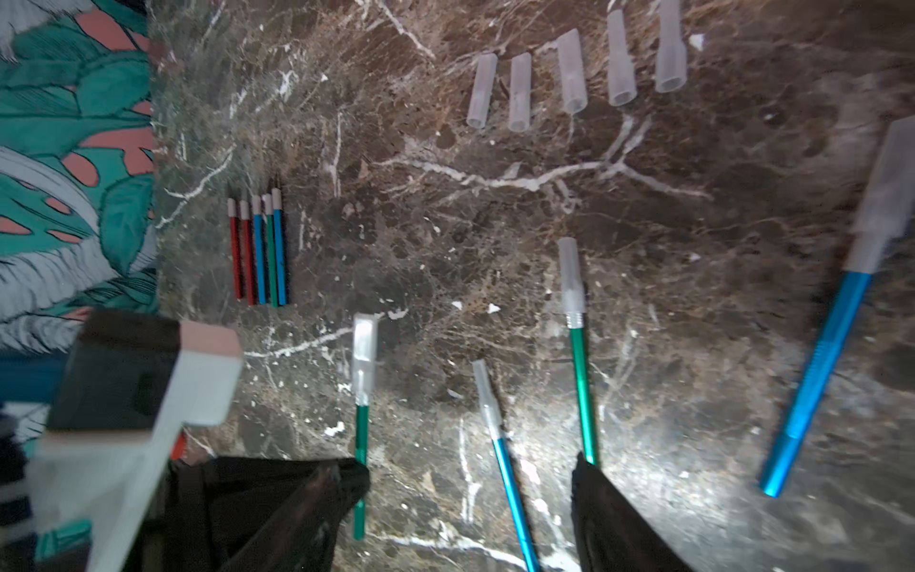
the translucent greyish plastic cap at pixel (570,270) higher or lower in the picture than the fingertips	Higher.
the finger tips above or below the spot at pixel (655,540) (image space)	Above.
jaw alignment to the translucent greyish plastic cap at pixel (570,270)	64 millimeters right, 18 millimeters up.
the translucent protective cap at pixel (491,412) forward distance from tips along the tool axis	92 millimeters.
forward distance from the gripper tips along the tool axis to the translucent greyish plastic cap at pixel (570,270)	104 millimeters.
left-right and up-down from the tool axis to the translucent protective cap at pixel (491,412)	24 millimeters right, 69 millimeters down.
